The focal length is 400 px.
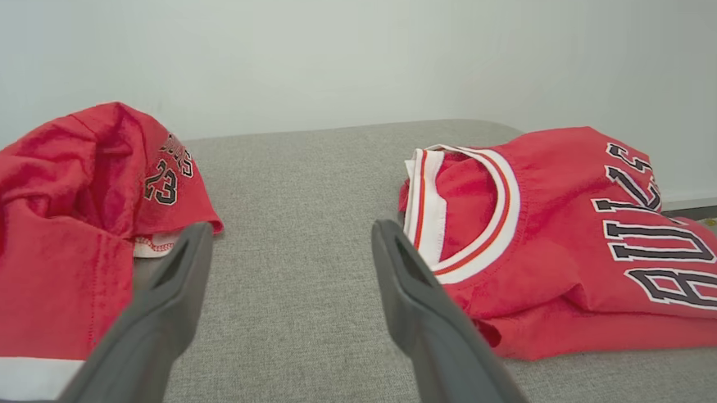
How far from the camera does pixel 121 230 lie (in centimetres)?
24.1

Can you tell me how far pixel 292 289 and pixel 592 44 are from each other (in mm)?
706

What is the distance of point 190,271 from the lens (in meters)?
0.086

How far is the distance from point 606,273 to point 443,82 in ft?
1.634

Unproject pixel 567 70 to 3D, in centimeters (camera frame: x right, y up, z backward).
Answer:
(34.7, 21.8, -72.9)

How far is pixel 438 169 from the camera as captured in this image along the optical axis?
31.3 cm

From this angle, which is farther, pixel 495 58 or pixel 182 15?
pixel 495 58

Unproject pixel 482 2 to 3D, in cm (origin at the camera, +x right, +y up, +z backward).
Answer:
(18.3, 29.7, -64.3)

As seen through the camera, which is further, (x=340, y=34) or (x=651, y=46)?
(x=651, y=46)

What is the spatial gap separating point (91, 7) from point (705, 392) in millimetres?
719

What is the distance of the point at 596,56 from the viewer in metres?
0.729

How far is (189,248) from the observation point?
0.092 m

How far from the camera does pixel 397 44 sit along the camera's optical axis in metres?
0.642

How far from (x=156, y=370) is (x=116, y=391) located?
0.033 feet

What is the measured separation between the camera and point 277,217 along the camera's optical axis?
11.93 inches

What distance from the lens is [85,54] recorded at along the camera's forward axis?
539 mm

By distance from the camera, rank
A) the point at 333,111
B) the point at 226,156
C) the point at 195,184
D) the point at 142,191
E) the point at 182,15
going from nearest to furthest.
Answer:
the point at 142,191 < the point at 195,184 < the point at 226,156 < the point at 182,15 < the point at 333,111

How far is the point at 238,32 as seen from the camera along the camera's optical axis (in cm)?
57.9

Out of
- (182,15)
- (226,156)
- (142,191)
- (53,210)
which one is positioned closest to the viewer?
(53,210)

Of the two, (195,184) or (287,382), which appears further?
(195,184)

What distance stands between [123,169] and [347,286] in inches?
6.60

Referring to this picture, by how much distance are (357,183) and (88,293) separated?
0.225m

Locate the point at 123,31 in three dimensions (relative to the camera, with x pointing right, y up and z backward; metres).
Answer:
(-0.332, 0.242, -0.540)
